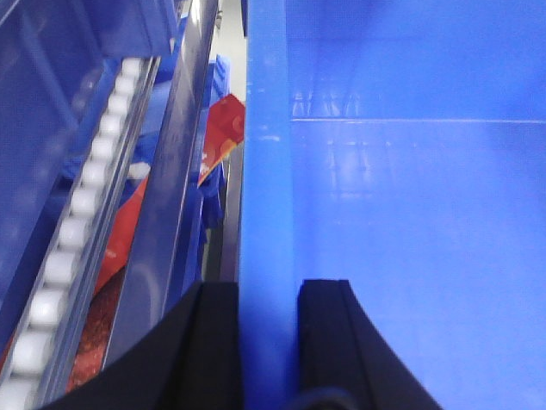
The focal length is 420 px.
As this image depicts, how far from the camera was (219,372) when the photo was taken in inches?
3.16

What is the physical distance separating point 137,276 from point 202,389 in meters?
0.26

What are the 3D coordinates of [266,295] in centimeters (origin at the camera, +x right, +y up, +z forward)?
(-0.2, -2.2, 10.7)

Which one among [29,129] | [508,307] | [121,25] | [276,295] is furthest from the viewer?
[121,25]

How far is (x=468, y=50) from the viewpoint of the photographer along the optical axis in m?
0.28

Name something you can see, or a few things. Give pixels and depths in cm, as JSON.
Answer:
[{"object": "bin", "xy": [35, 161], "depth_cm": 36.9}]

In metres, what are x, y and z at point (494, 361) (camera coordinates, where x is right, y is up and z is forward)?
(0.131, -0.093, 0.261)

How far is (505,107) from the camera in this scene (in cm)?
32.8

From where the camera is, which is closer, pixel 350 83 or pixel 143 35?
pixel 350 83

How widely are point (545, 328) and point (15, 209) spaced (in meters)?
0.39

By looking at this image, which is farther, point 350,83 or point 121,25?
point 121,25

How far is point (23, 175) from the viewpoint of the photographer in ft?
1.16

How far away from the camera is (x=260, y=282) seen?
0.358ft

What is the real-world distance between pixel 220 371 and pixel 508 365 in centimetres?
24.3

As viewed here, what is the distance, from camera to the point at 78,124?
436 mm

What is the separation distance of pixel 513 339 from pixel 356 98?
0.19 metres

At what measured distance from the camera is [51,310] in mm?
345

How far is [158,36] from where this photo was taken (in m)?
0.51
